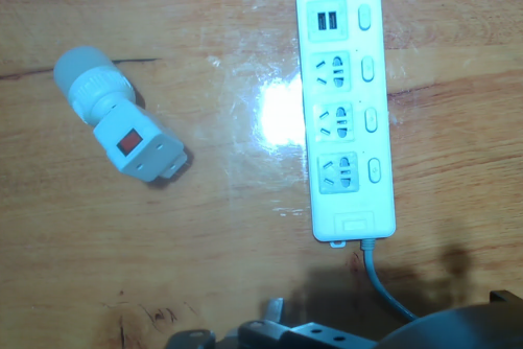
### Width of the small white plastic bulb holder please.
Looks like 0.040 meters.

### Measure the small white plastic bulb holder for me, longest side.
It comes to about 0.128 meters.

